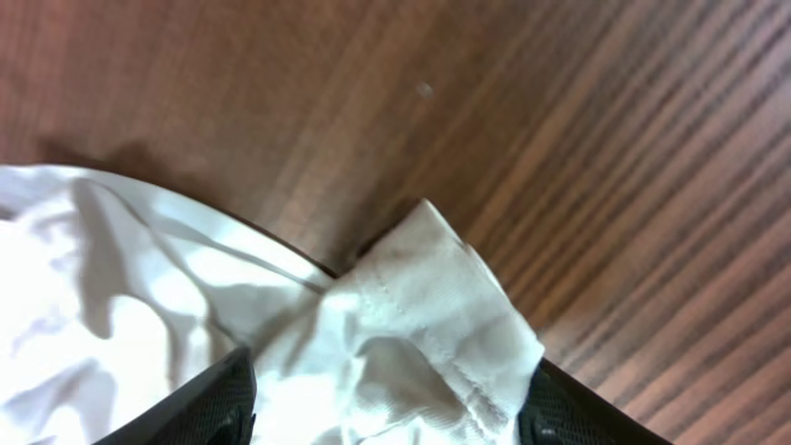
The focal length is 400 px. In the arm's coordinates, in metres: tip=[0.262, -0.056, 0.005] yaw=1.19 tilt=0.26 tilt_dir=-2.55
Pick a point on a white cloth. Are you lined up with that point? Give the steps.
White cloth: at (146, 283)
Going straight down, the gripper lands at: (401, 339)
Gap right in the picture ≈ -0.072 m
Gap up in the picture ≈ 0.011 m
Picture right, in the arm's axes = (cos(yaw), sin(yaw)) = (cos(1.19), sin(1.19)) = (0.372, 0.928)
Picture up, in the arm's axes = (-sin(yaw), cos(yaw)) = (-0.928, 0.372)
Move = gap right × picture right + gap up × picture up = -0.072 × (0.372, 0.928) + 0.011 × (-0.928, 0.372) = (-0.037, -0.063) m
Target = tip + move = (0.262, -0.056) + (-0.037, -0.063) = (0.225, -0.119) m
Length of the move = √((-0.037)² + (-0.063)²) = 0.073 m
Lined up (within 0.02 m)? 0.073 ≥ 0.02, so no
